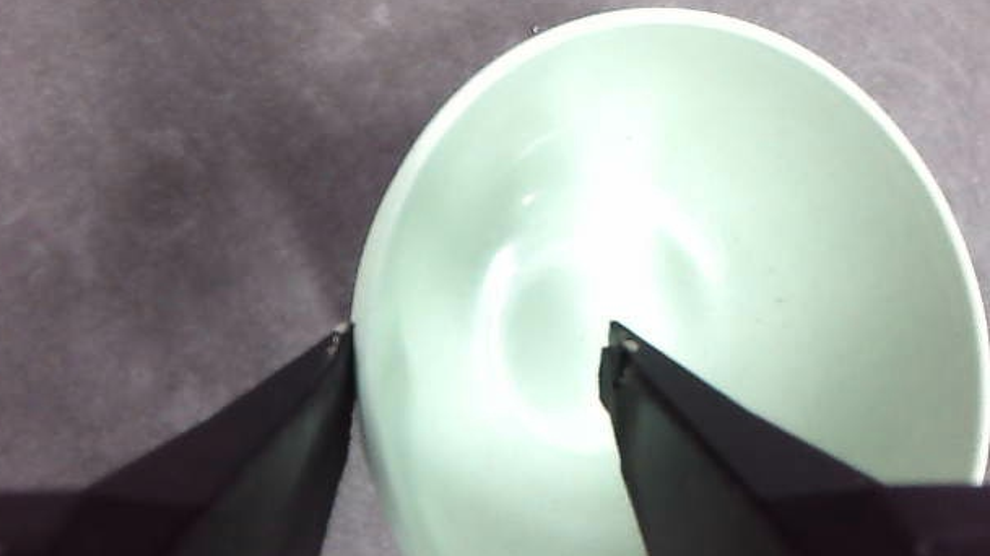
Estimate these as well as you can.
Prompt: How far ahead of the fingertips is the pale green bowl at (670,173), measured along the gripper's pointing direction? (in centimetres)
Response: 8.3

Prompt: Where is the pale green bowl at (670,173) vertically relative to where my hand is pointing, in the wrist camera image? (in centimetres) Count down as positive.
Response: -0.6

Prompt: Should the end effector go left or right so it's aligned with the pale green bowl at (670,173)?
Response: right

